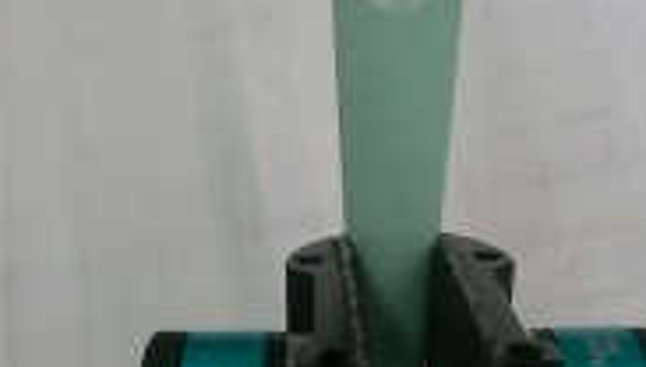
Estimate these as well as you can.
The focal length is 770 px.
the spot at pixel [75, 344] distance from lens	8.6 inches
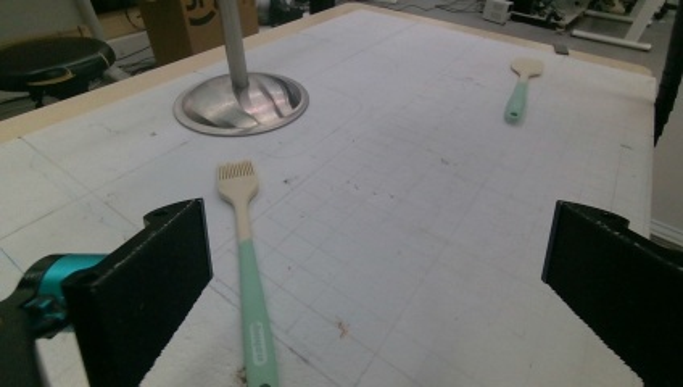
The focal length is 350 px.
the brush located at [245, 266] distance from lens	8.9 inches
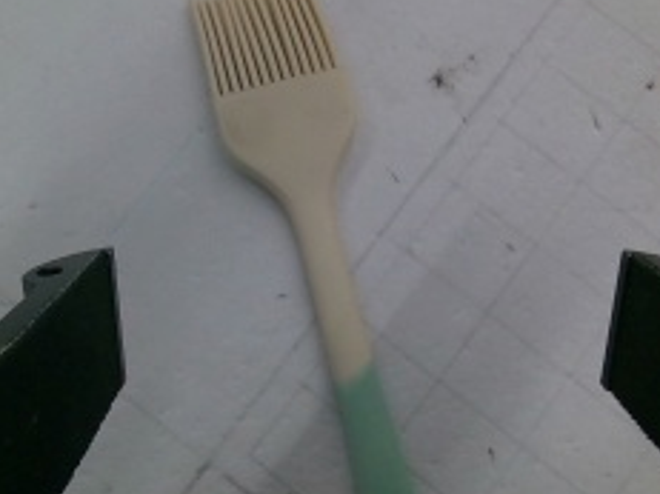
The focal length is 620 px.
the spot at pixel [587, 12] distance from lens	6.2 inches
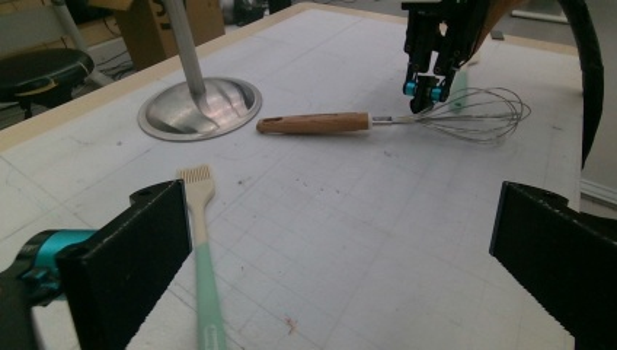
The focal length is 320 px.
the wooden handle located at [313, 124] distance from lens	12.9 inches
